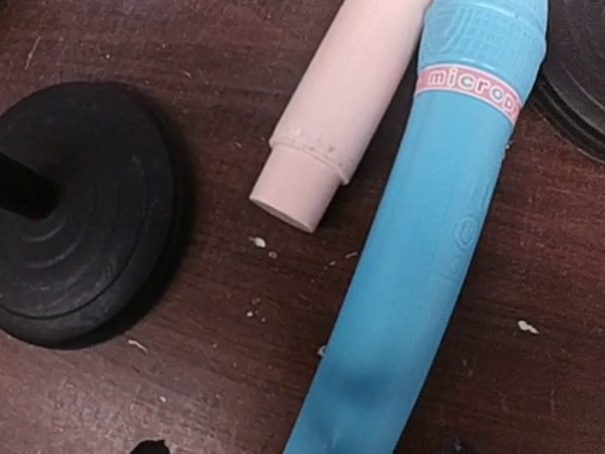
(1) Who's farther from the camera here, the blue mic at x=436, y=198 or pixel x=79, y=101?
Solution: Pixel x=79, y=101.
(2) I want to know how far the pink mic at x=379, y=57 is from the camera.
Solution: Approximately 15.6 cm.
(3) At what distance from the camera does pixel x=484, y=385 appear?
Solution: Approximately 15.9 cm.
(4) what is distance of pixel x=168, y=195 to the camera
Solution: Approximately 16.4 cm.
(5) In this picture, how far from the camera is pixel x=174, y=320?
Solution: Approximately 17.0 cm.
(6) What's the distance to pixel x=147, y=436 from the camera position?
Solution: Approximately 16.1 cm.
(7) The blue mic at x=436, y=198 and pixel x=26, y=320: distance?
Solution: Approximately 14.9 cm.
